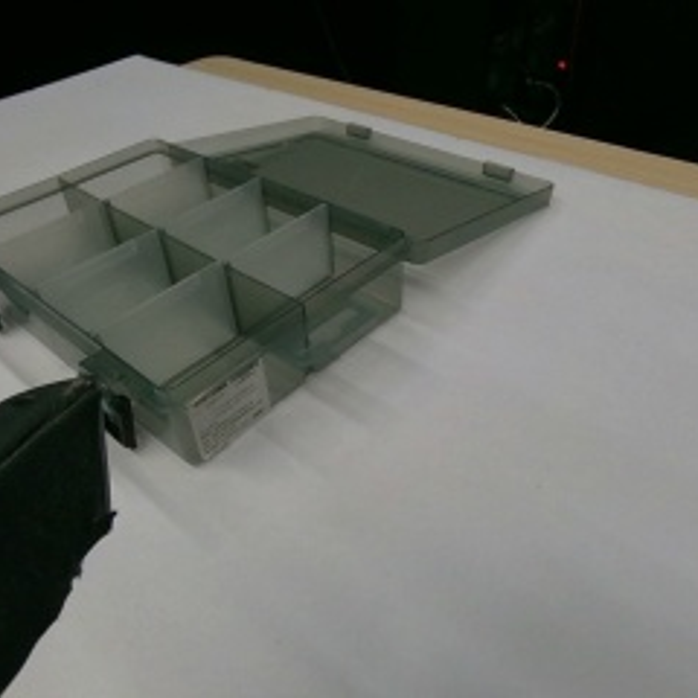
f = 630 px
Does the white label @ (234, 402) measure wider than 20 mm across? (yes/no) yes
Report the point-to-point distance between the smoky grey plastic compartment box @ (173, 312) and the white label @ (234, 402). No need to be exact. 51 mm
